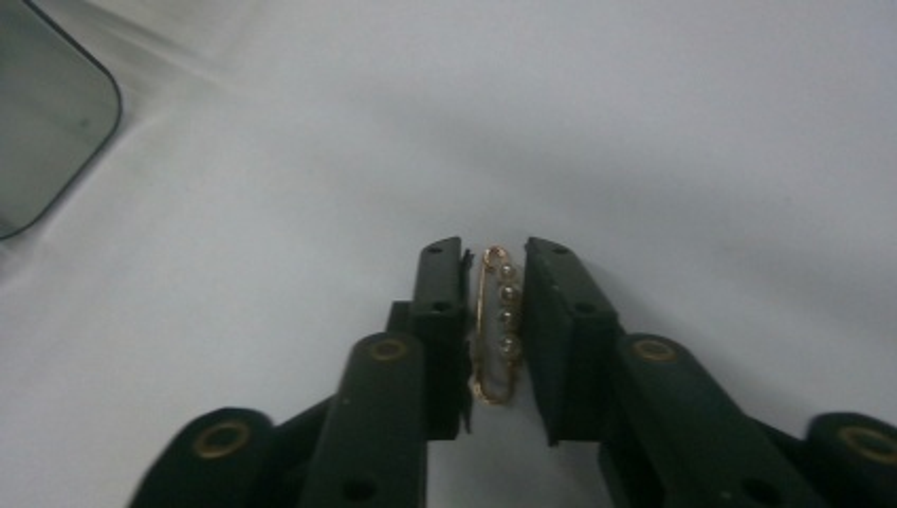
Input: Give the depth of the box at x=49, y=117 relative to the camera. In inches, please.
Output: ~5.8 inches
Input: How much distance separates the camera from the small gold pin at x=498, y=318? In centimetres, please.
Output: ~9.2 centimetres
